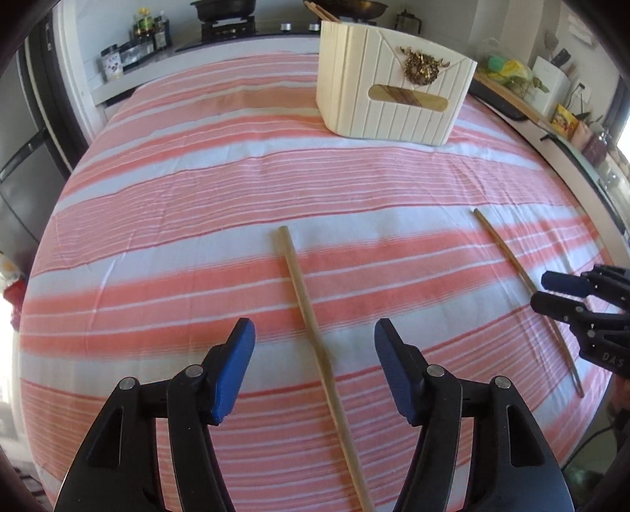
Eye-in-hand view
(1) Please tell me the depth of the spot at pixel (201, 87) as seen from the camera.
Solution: around 32.0 cm
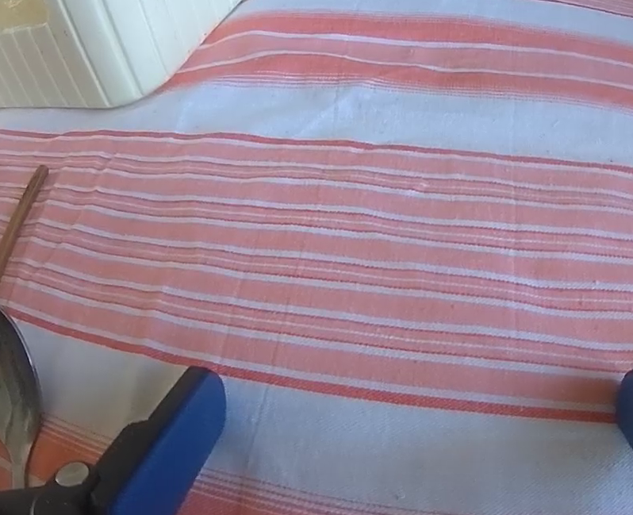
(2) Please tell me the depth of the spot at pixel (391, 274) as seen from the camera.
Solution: around 12.7 cm
